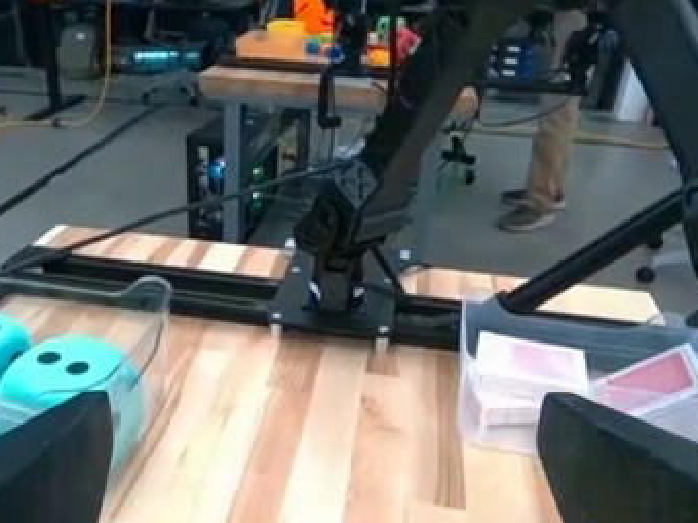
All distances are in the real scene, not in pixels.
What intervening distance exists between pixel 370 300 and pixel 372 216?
0.397ft

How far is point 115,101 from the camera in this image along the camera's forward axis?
5084mm

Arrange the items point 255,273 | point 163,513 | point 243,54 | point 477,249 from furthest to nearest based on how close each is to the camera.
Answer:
1. point 477,249
2. point 243,54
3. point 255,273
4. point 163,513

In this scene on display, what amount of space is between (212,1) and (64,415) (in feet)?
15.473

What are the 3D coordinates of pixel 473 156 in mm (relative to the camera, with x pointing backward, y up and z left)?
(-4021, 600, -706)

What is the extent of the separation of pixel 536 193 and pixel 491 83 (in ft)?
5.121

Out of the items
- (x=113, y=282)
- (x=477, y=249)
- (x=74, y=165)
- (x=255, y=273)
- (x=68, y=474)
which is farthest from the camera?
(x=74, y=165)

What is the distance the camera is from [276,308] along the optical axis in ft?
2.254

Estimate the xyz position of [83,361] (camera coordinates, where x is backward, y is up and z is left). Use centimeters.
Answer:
(-47.2, -7.5, 19.8)

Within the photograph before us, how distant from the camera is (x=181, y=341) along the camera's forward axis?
2.165 ft

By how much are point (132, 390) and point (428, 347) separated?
32.1cm

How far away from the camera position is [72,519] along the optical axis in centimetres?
8.4

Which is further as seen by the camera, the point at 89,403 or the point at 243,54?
the point at 243,54

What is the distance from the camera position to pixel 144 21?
478.6 cm

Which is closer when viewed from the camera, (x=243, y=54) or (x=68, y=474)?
(x=68, y=474)

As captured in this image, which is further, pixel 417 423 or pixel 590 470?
pixel 417 423

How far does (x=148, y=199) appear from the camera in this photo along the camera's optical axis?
11.004 feet

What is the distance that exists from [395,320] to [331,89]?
4.258 feet

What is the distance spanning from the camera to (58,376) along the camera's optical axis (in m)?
0.454

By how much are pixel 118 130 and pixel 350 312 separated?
4.202 meters

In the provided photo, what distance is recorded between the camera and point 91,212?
10.365 feet

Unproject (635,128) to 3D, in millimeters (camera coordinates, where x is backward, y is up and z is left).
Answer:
(-4824, 895, -1925)

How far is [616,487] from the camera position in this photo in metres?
0.089
